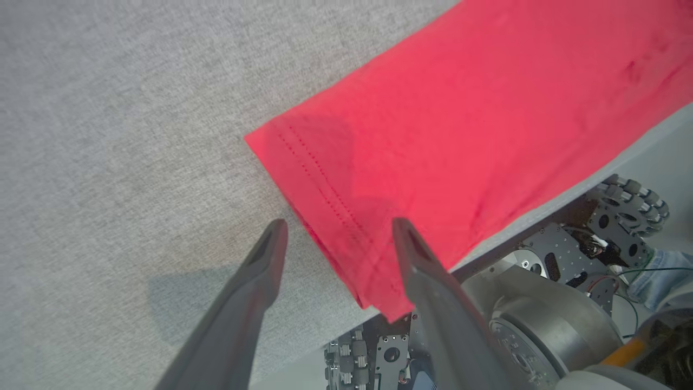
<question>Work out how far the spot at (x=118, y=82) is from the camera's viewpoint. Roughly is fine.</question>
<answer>Around 11 centimetres.</answer>
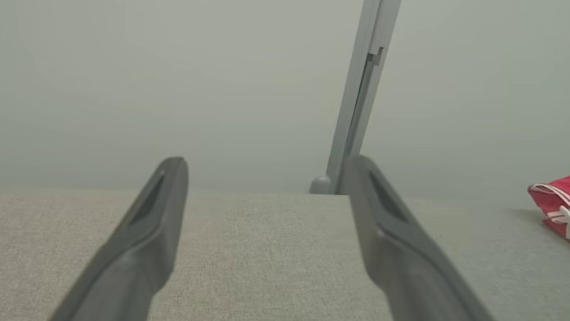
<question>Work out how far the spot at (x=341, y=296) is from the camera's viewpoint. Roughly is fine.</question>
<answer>Around 34 centimetres.</answer>
